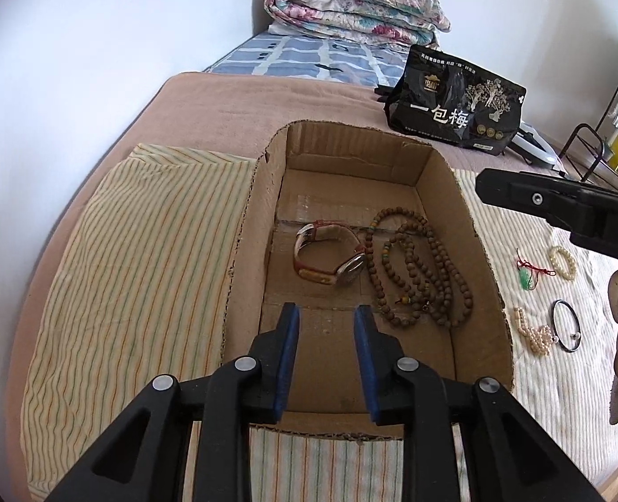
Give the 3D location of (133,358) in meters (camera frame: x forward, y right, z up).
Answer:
(0.169, -0.137, -0.083)

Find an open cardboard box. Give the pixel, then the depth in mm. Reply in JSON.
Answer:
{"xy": [253, 247], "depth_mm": 189}

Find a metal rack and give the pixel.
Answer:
(599,150)

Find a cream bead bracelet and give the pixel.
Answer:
[564, 263]

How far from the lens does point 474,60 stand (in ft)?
3.734

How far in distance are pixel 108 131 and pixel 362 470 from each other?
19.94 inches

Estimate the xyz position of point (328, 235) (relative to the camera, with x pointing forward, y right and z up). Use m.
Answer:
(0.237, 0.017, 0.014)

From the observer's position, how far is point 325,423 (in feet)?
0.436

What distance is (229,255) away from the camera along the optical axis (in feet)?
0.746

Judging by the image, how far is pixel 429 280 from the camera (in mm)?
227

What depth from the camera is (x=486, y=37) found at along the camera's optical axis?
984 millimetres

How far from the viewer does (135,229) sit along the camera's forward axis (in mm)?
229

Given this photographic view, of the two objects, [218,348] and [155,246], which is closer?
[218,348]

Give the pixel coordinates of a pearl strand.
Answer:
[533,331]

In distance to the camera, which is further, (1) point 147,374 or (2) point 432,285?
(2) point 432,285

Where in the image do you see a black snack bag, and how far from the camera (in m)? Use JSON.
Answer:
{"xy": [457, 101], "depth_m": 0.338}

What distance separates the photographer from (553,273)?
0.824 ft

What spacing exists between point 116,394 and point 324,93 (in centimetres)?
52.3

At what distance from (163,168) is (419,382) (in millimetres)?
325

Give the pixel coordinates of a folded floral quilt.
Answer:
[355, 8]

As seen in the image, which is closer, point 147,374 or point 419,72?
point 147,374

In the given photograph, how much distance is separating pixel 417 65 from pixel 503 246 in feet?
0.920

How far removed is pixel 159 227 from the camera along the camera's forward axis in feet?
0.763
